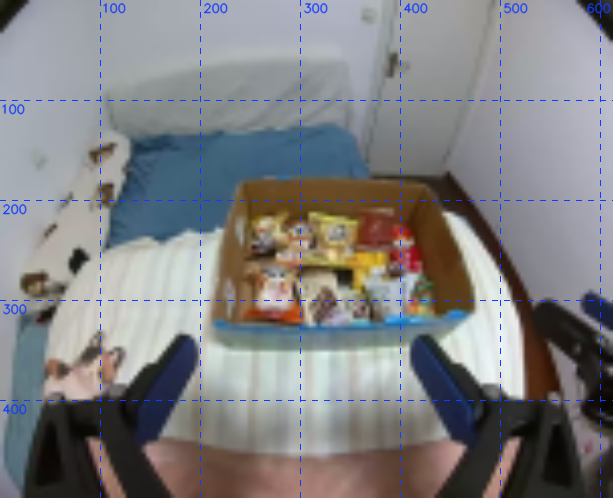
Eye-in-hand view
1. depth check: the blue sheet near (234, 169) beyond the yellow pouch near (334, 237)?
yes
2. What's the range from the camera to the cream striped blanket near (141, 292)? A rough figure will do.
376 mm
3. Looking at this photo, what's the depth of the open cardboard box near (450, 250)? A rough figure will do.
357 mm
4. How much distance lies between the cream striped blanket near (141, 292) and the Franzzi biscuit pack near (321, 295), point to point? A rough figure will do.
305 mm
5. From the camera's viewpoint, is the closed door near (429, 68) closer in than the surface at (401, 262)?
no
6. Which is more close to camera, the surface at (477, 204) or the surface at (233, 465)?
the surface at (233, 465)
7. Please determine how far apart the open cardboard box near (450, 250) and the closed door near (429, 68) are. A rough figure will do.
1763 mm
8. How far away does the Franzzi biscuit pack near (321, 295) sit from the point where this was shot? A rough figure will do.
368 mm
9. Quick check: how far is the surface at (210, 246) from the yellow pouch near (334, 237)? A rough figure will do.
209 mm
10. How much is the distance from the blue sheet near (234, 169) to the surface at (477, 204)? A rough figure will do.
1881 mm
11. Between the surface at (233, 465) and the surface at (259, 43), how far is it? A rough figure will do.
1732 mm
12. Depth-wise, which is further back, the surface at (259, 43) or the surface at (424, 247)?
the surface at (259, 43)
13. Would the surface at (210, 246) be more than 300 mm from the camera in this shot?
yes
